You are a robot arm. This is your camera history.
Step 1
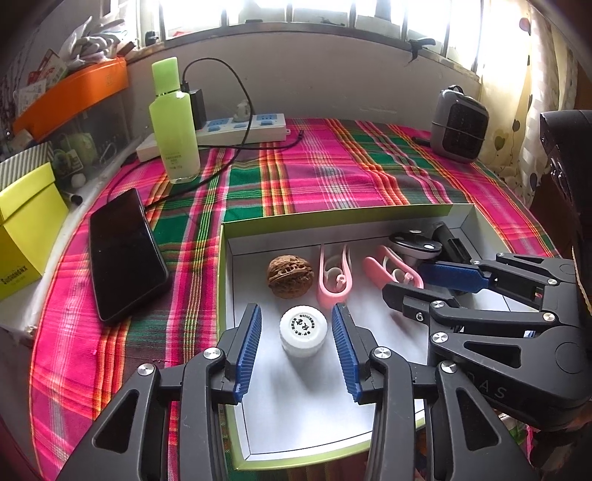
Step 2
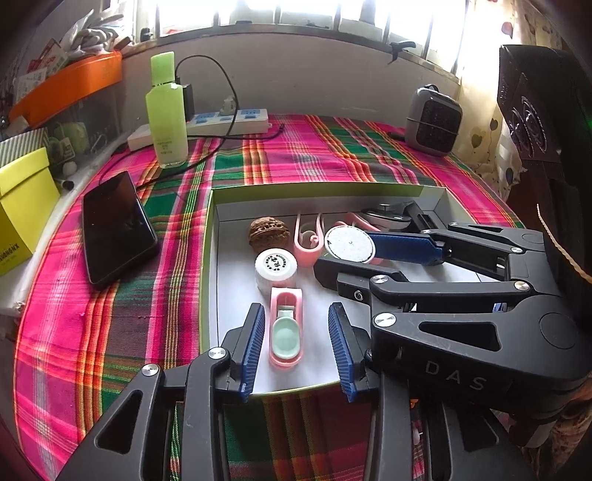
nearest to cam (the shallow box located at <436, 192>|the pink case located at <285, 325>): The pink case
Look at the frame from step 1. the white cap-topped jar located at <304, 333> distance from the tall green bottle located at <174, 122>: 24.1 cm
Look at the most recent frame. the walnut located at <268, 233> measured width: 2.9 cm
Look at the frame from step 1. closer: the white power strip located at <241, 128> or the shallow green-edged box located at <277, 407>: The shallow green-edged box
